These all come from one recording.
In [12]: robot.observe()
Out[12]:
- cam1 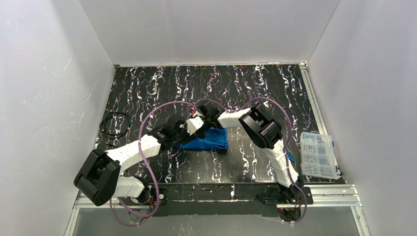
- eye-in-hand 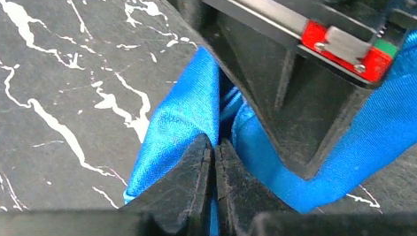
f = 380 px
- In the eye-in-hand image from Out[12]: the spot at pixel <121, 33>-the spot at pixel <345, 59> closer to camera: The spot at pixel <345, 59>.
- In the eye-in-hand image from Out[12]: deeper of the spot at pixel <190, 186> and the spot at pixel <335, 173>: The spot at pixel <335, 173>.
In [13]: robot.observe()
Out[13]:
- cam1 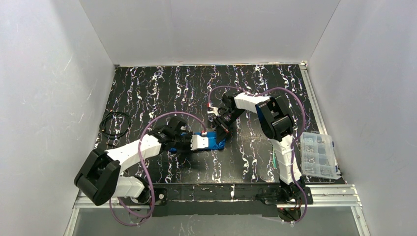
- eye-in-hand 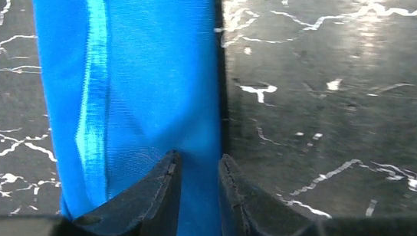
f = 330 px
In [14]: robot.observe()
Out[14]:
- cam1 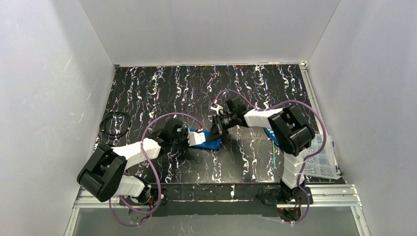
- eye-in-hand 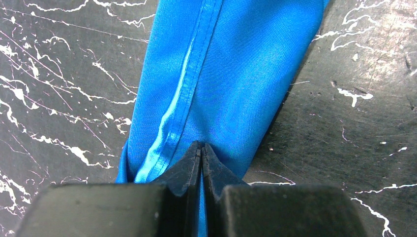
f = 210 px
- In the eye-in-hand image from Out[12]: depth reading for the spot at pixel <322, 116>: 128mm.
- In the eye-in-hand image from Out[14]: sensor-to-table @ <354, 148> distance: 118mm.
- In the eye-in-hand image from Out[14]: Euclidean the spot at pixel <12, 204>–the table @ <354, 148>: 445mm.
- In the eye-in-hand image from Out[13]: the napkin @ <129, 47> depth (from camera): 158mm.
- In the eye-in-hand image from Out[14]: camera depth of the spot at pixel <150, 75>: 142mm.
